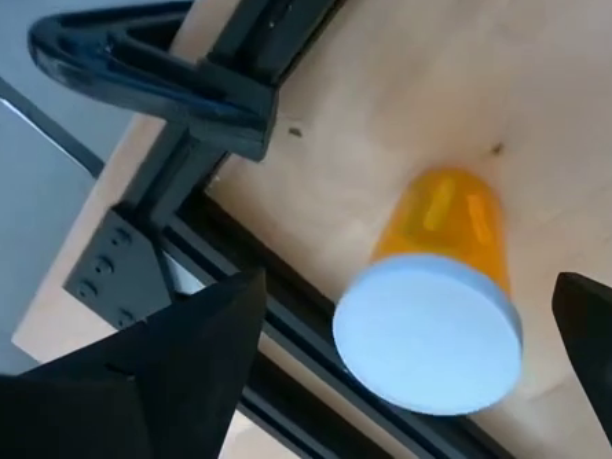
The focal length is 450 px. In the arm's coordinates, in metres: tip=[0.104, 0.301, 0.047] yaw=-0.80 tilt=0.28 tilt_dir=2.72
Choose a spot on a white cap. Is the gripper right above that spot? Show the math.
White cap: at (427, 319)
Where the gripper would land: (412, 293)
Gap right in the image ~ 0.005 m
Gap up in the image ~ -0.001 m
Image right, in the arm's axes = (cos(yaw), sin(yaw)) = (cos(-0.80), sin(-0.80)) = (0.697, -0.717)
Image up, in the arm's axes = (-sin(yaw), cos(yaw)) = (0.717, 0.697)
Move = gap right * image right + gap up * image up = 0.005 * (0.697, -0.717) + (-0.001) * (0.717, 0.697) = (0.003, -0.004) m
Target = tip + move = (0.104, 0.301) + (0.003, -0.004) = (0.107, 0.297) m
Length of the move = sqrt(0.003**2 + (-0.004)**2) = 0.005 m
Lined up (within 0.02 m)? 0.005 < 0.02, so yes
